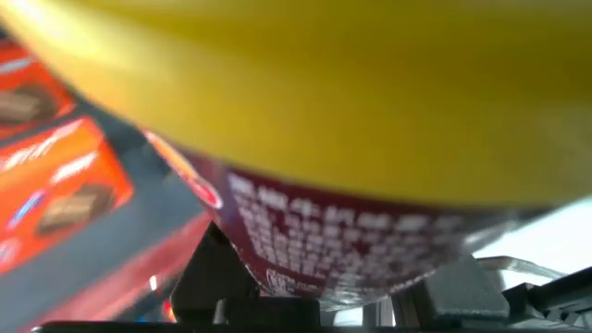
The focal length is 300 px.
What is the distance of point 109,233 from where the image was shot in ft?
1.10

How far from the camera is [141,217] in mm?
352

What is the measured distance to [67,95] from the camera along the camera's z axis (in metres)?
0.42

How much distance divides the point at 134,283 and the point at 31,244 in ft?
0.35

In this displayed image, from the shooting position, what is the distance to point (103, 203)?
344mm

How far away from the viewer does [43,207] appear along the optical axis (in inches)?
11.52

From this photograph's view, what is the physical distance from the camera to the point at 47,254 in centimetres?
31.2

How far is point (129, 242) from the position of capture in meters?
0.33

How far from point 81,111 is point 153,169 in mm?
159

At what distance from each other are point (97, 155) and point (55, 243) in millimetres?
110

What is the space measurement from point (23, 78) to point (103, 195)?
189 millimetres

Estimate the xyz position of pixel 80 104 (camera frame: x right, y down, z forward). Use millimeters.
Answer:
(-314, -95, 439)

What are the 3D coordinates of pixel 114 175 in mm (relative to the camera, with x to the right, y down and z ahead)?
(-199, 6, 332)

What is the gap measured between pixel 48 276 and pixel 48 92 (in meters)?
0.25

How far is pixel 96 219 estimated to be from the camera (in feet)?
1.13

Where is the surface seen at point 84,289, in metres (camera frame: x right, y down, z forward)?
(-0.207, 0.116, 0.296)

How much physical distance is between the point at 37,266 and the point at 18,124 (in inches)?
8.35

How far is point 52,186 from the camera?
0.29 m
